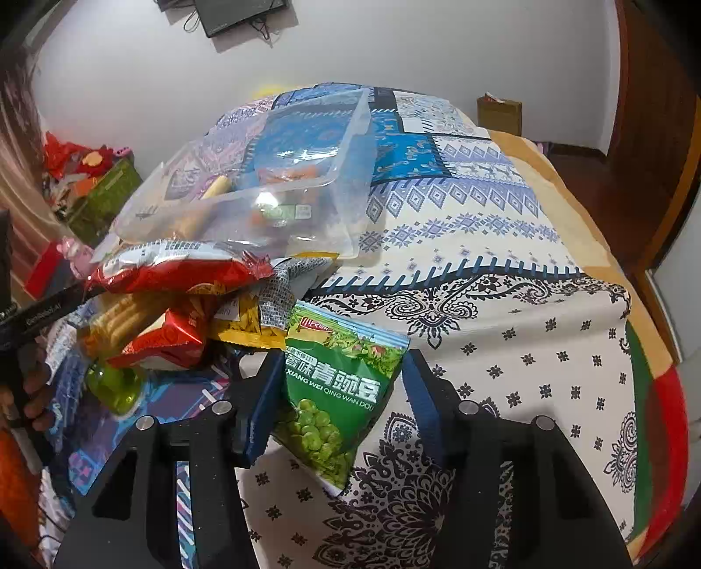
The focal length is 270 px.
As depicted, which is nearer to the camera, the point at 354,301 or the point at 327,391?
the point at 327,391

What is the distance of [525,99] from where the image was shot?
3.052 ft

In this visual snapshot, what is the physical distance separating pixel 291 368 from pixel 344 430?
1.31 inches

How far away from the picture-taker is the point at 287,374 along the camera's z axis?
4.17 inches

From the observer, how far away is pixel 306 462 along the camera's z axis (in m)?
0.095

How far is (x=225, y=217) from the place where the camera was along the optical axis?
168 millimetres

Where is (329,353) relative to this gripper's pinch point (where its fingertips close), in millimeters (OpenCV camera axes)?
(-7, -11, -21)

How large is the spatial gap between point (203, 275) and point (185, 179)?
37.8 cm

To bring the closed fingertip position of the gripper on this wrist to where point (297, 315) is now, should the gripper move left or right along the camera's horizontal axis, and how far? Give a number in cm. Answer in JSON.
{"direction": "left", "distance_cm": 2.1}

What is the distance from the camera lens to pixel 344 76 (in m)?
0.974

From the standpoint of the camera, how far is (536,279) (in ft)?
0.429

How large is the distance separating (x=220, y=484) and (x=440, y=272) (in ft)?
0.486

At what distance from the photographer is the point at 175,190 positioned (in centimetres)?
36.9

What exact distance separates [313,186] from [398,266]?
7.6cm

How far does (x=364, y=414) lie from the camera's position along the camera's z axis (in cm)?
10.0

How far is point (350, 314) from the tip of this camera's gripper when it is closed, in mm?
33

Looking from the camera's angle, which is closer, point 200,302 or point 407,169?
point 200,302

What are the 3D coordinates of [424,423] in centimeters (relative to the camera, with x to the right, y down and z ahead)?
(2.7, 4.3, 7.8)

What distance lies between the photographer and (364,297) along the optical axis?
161 mm

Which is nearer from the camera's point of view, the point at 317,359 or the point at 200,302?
the point at 317,359

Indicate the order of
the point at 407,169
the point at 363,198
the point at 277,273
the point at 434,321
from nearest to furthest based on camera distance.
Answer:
the point at 434,321, the point at 277,273, the point at 363,198, the point at 407,169

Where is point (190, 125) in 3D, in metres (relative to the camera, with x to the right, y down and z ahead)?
(-0.830, -0.903, 1.105)

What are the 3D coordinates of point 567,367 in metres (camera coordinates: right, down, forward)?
(0.105, 0.036, 0.091)

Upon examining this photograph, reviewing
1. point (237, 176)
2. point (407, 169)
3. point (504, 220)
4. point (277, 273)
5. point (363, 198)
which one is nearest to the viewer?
point (277, 273)

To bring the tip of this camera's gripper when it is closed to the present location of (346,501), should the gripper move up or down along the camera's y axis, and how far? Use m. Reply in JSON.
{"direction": "down", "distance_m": 0.050}

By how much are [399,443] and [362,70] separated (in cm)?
137.8

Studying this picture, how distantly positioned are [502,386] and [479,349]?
2.0 cm
